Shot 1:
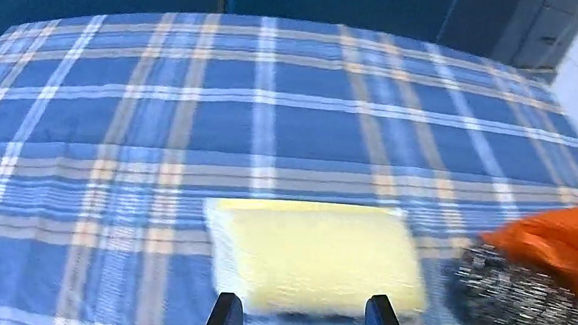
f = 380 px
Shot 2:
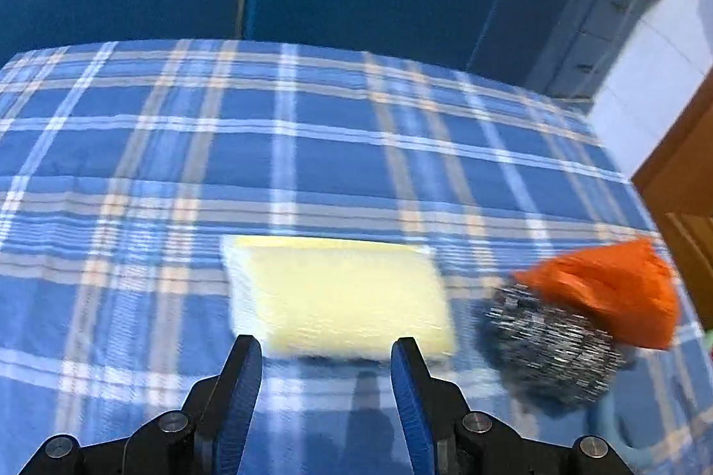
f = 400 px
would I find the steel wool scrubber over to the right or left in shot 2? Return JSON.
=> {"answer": "right"}
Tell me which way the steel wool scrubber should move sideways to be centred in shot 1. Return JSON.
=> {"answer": "left"}
